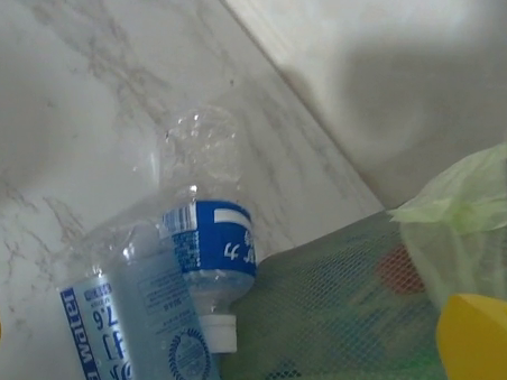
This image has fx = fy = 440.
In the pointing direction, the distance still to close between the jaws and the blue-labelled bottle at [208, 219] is 6.0 in.
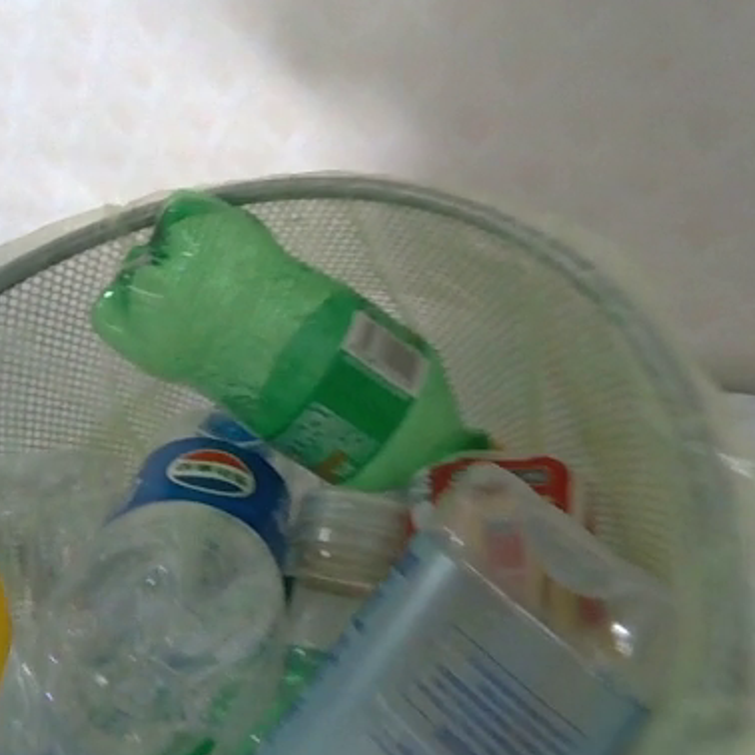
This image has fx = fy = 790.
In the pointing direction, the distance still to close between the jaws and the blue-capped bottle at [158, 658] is 2.8 in.
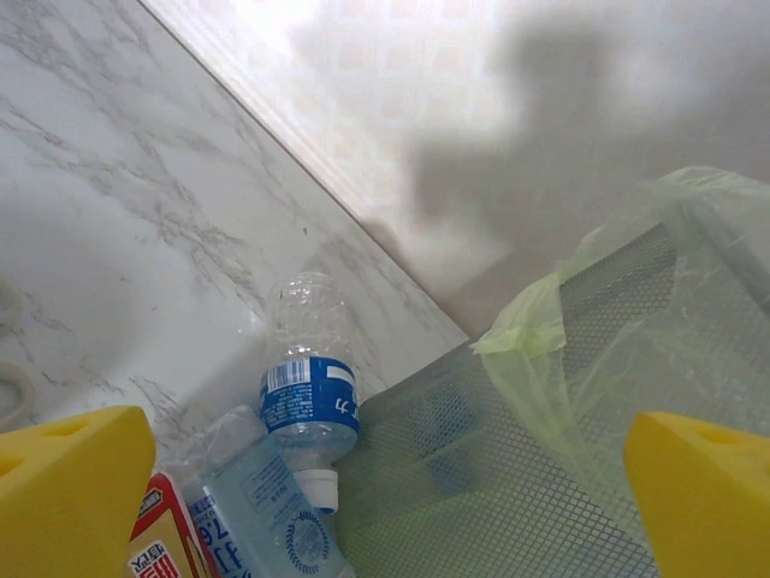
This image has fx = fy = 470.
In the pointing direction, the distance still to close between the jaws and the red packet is 1.5 in.
